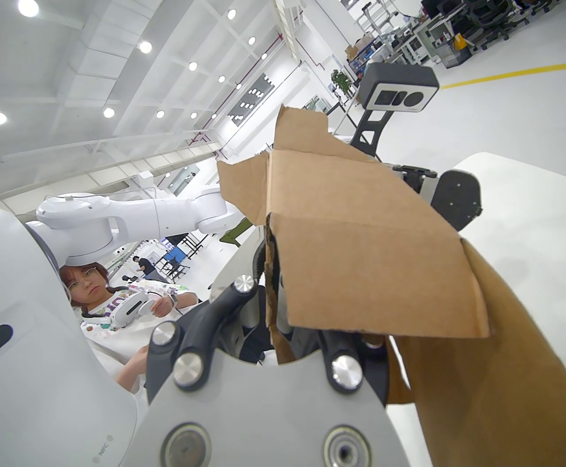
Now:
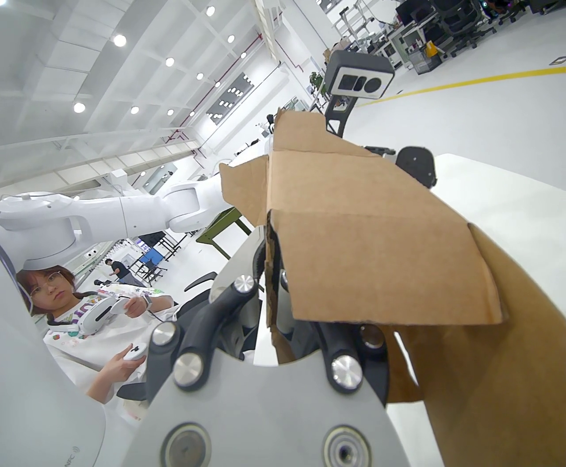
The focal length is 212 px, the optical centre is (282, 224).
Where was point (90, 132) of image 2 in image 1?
[119, 135]
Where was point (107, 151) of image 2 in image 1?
[135, 153]
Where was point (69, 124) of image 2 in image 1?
[99, 128]
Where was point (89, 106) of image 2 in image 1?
[118, 111]
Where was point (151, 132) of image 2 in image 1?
[176, 135]
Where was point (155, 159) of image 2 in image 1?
[179, 161]
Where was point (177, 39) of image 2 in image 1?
[199, 43]
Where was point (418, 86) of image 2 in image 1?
[446, 81]
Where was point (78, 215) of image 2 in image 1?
[116, 216]
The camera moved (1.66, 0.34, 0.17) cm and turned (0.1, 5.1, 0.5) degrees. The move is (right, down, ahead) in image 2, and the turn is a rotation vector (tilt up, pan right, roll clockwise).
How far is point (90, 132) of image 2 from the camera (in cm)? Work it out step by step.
Match in image 1: (119, 135)
Lens distortion: too large to triangulate
Depth by eye ≈ 457.8 cm
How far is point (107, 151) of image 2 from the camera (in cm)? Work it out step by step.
Match in image 1: (135, 153)
Lens distortion: too large to triangulate
Depth by eye ≈ 528.9 cm
